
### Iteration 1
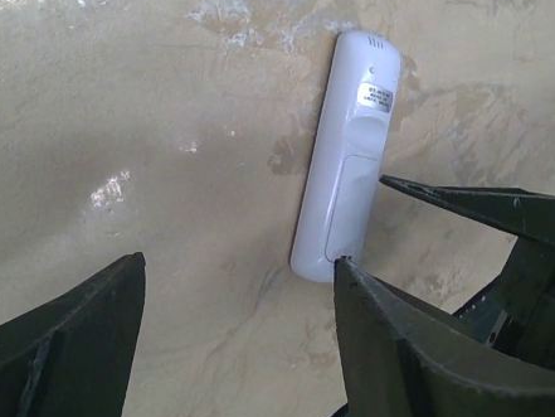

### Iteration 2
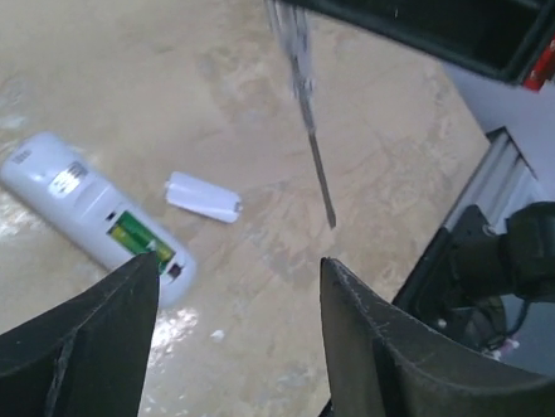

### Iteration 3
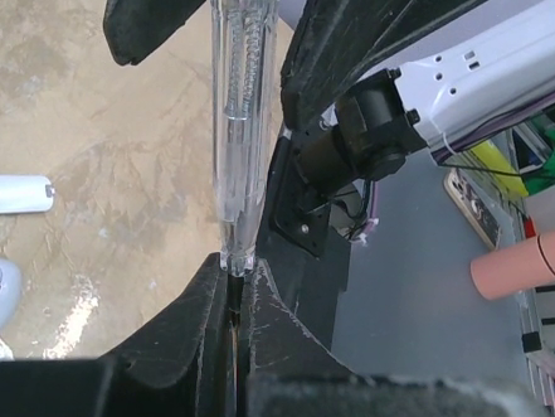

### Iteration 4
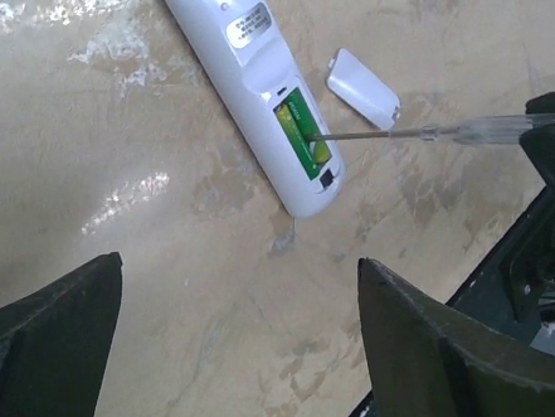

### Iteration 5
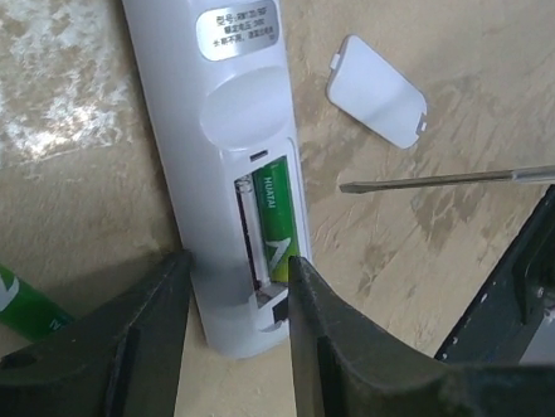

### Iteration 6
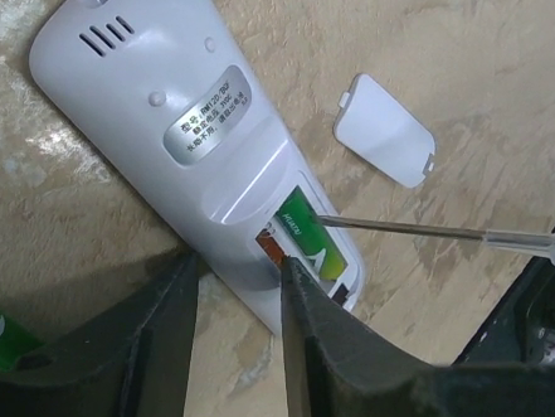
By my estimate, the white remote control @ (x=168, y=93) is 4.2 inches from the camera.
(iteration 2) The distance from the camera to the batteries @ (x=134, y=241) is 12.6 inches.
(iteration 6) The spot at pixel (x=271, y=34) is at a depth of 5.9 inches.
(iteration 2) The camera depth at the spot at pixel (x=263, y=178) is 16.9 inches.
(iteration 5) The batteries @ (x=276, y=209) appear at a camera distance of 5.9 inches.
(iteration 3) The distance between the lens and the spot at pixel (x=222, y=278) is 4.7 inches.
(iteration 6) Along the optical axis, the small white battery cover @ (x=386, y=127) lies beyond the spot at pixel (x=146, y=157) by 3.2 inches.
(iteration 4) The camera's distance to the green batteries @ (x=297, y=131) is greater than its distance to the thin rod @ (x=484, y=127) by 2.0 inches.
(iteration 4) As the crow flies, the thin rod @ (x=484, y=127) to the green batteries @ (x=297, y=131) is 3.5 inches.
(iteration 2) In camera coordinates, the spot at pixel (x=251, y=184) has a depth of 16.5 inches.
